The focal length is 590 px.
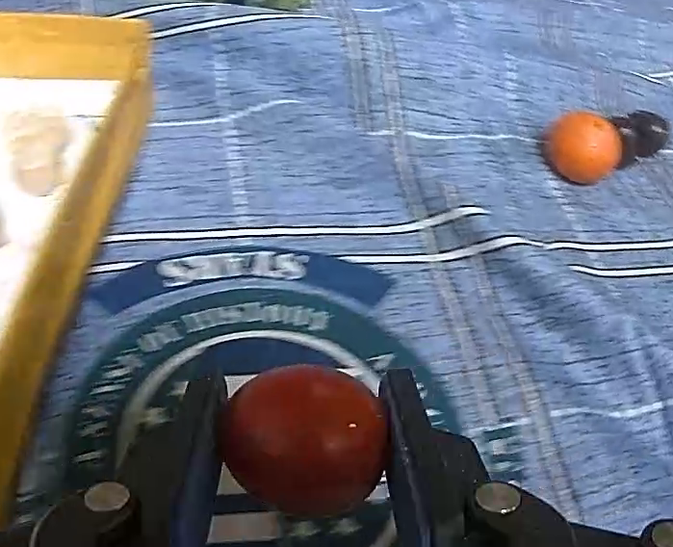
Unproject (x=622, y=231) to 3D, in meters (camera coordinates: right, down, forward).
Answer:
(0.131, -0.017, 0.250)

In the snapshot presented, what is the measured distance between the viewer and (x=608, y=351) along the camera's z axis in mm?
203

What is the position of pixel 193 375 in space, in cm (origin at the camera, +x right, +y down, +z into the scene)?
(-4.4, 3.2, 18.0)

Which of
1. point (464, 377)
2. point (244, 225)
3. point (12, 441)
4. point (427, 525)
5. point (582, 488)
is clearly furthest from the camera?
point (244, 225)

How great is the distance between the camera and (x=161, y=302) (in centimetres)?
19.6

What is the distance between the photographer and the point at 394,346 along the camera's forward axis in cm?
19.6

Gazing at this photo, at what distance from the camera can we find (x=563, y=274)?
224 millimetres

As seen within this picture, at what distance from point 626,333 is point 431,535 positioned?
0.17 meters

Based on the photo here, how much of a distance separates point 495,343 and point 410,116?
0.12 m

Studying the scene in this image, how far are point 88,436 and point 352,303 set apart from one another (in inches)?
3.87

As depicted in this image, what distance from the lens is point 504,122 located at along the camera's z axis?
28.7 cm

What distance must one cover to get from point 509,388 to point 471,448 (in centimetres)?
10.0

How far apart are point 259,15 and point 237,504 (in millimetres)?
233

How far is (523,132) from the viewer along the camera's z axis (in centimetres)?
28.6

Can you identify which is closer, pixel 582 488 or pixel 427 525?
pixel 427 525

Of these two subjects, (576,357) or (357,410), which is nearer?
(357,410)

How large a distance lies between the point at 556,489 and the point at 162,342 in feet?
0.43

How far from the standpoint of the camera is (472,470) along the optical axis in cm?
9.1

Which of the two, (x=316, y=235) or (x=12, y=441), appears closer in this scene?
(x=12, y=441)

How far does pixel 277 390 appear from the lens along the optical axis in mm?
108

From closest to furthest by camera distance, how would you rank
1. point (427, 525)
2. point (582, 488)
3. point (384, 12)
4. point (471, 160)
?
point (427, 525), point (582, 488), point (471, 160), point (384, 12)

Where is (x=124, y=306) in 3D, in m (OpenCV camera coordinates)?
(-0.071, 0.012, 0.192)

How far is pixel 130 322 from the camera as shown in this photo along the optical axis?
18.8 centimetres
